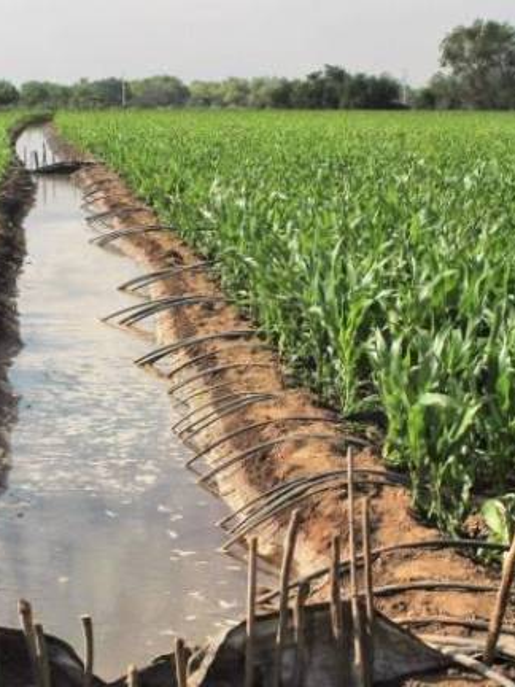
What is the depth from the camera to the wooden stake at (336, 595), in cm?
315.0
